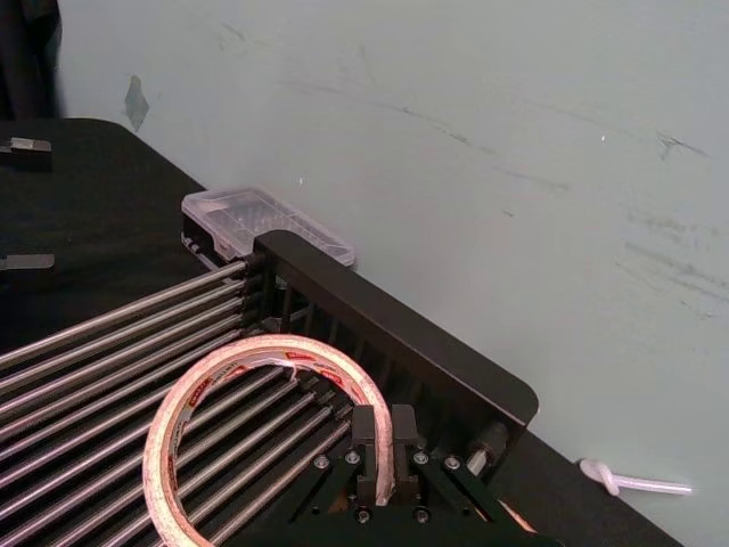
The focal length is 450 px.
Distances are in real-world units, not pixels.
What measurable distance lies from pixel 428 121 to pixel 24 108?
0.817 metres

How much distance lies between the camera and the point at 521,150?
0.958 feet

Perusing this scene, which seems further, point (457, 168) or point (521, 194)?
point (457, 168)

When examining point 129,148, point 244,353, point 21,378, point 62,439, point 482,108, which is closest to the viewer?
point 244,353

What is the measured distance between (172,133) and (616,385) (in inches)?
22.98

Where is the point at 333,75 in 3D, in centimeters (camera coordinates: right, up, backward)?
(-2.9, 17.4, -37.9)

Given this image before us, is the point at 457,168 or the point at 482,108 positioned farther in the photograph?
the point at 457,168

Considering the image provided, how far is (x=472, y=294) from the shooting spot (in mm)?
353

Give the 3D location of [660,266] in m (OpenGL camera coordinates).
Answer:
(0.170, 0.008, -0.258)

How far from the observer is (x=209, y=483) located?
0.252 meters

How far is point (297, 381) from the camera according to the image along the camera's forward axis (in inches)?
12.70

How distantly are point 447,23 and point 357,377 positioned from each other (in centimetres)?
24.8

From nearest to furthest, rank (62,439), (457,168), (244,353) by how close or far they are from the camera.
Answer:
(244,353) → (62,439) → (457,168)

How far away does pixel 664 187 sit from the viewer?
0.245m

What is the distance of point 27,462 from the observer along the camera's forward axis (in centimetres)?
23.5

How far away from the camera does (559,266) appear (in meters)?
0.298

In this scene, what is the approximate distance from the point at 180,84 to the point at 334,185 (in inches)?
10.89

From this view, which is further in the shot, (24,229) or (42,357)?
(24,229)

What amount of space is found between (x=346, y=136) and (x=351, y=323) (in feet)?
0.603

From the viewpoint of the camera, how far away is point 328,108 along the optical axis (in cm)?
39.5

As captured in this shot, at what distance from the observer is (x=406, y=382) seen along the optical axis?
28.2 centimetres

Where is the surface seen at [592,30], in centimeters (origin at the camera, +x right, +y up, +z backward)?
(12.5, 13.8, -24.5)

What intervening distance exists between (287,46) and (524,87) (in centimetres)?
23.2
